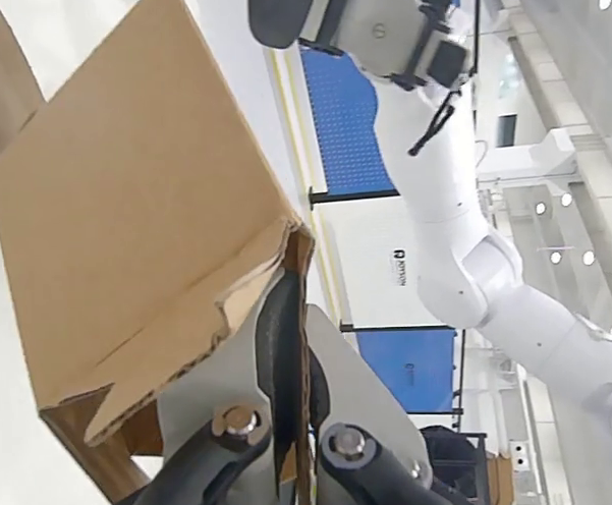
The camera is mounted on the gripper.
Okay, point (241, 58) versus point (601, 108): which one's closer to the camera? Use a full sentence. Measured from the camera, the closer of point (241, 58) and point (601, 108) is point (241, 58).
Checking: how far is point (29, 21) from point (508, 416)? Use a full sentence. Measured point to point, point (29, 21) and point (508, 416) are 5.43 m apart.
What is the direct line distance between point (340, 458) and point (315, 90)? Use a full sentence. The estimated distance from point (315, 90) to point (340, 458) is 3.26 m.
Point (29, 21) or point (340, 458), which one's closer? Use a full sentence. Of point (29, 21) and point (340, 458), the one nearer the lens is point (340, 458).
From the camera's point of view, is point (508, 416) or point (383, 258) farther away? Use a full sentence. Of point (383, 258) and point (508, 416), the more remote from the camera is point (508, 416).
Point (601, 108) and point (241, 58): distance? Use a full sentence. Point (601, 108) and point (241, 58) are 4.96 m apart.
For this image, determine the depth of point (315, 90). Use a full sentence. Looking through the camera, point (315, 90) is about 3.17 m away.
